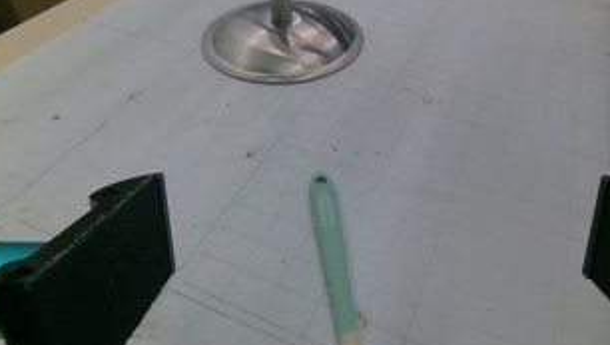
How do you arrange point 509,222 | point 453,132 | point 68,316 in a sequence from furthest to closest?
point 453,132, point 509,222, point 68,316

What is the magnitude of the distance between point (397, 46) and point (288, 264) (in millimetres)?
243

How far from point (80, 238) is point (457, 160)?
263mm

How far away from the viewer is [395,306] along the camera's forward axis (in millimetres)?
223

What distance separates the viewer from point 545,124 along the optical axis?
315 mm

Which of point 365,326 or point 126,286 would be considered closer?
point 126,286

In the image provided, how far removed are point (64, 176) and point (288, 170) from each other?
5.75 inches

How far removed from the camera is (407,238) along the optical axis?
0.251 m

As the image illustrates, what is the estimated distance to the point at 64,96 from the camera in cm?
35.3

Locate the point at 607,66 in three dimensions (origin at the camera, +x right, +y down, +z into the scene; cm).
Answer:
(26.9, -9.4, 36.4)

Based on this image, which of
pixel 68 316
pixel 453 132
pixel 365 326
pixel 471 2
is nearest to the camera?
pixel 68 316

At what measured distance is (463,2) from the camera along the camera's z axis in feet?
1.471

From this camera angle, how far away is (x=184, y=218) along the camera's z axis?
267 mm

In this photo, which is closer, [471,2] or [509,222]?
[509,222]

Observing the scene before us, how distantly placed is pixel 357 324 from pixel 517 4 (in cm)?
39.7

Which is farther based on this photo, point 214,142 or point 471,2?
point 471,2

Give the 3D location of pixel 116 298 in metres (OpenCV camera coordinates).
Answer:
(-0.033, 0.022, 0.079)

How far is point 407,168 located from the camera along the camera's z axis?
28.9 centimetres

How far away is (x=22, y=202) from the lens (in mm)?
280

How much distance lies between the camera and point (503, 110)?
1.075ft

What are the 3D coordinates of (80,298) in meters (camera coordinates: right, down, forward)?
(-0.035, 0.019, 0.070)

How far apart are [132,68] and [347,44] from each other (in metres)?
0.188

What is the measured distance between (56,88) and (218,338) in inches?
10.26
